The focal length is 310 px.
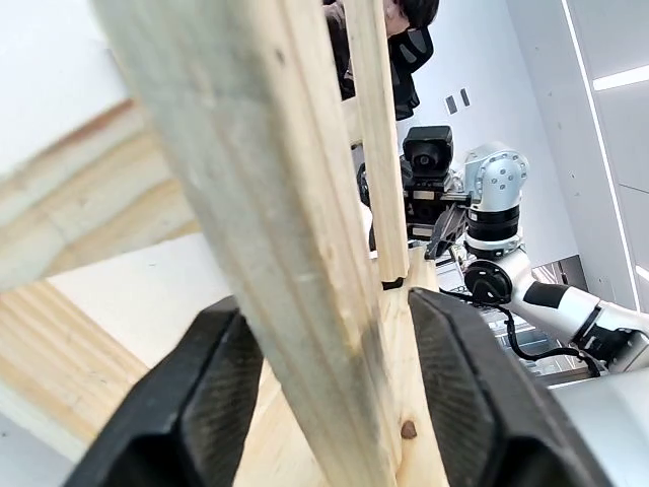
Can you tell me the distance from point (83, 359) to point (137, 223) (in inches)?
4.60

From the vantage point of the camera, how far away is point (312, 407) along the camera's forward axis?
8.1cm

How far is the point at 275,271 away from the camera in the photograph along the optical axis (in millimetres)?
60

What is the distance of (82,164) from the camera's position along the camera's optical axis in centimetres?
6.1

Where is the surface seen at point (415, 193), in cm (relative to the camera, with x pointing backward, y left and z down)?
(-33.6, -8.7, -8.2)

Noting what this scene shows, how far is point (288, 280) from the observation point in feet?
0.20

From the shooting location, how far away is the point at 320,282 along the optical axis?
6.1cm

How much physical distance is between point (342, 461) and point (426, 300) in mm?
53

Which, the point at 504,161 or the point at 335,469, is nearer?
the point at 335,469

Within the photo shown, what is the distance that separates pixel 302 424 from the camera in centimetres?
8.6

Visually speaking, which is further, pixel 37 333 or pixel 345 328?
pixel 37 333

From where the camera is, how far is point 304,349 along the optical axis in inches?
2.74

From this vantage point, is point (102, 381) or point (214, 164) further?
point (102, 381)

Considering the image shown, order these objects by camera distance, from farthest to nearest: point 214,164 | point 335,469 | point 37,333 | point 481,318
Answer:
point 37,333 > point 335,469 > point 481,318 > point 214,164

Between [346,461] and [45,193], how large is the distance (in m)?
0.10

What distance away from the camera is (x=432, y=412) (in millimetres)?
81

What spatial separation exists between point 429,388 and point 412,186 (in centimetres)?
28.7

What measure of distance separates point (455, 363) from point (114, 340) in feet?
0.53

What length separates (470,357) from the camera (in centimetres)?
6.1

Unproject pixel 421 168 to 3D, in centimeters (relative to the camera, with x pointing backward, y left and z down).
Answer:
(-32.4, -9.1, -10.4)

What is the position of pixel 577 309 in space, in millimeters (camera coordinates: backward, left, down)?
(-367, -288, 50)

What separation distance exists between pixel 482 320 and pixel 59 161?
95 mm

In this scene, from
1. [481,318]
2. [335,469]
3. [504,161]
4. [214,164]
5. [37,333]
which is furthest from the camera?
[504,161]
